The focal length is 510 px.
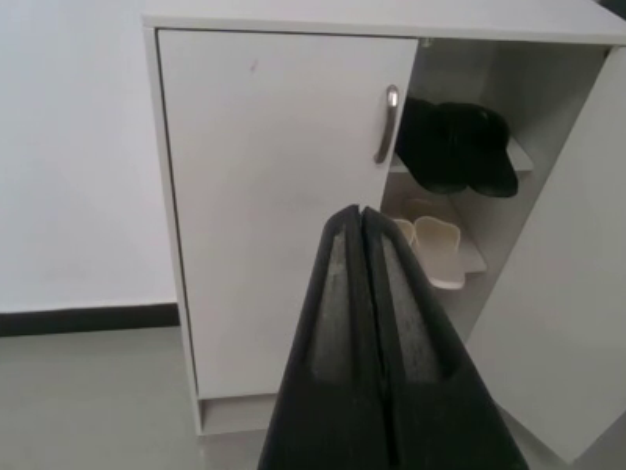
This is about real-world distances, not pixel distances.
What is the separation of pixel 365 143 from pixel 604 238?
1.275 feet

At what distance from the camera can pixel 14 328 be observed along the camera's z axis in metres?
1.183

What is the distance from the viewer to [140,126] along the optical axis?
2.975ft

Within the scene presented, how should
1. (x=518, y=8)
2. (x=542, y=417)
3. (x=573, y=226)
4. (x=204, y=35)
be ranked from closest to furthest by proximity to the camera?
1. (x=204, y=35)
2. (x=518, y=8)
3. (x=573, y=226)
4. (x=542, y=417)

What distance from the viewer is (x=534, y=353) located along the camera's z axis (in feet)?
2.974

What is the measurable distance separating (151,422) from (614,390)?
89.9cm

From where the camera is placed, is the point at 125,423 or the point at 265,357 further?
the point at 125,423

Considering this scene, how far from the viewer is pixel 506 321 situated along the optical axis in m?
0.928

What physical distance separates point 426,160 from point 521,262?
254mm

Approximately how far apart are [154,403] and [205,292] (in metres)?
0.513

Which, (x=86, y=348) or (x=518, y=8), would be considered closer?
(x=518, y=8)

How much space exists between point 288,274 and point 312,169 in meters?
0.192

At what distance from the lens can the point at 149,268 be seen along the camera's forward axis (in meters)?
1.143

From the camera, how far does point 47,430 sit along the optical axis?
1061 millimetres

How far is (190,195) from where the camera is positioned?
0.624 metres

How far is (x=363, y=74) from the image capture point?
56.9 centimetres

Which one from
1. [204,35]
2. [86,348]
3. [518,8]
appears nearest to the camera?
[204,35]

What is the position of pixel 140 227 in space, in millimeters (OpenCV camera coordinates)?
(-361, -14, 1063)

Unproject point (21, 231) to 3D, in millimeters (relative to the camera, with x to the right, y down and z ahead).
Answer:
(-583, -8, 1017)

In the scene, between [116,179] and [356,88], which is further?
[116,179]

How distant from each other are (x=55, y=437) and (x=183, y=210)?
71.8cm

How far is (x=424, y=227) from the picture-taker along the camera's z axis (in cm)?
100.6

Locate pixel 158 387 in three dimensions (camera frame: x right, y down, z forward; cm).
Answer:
(-35.2, 34.7, 115.3)
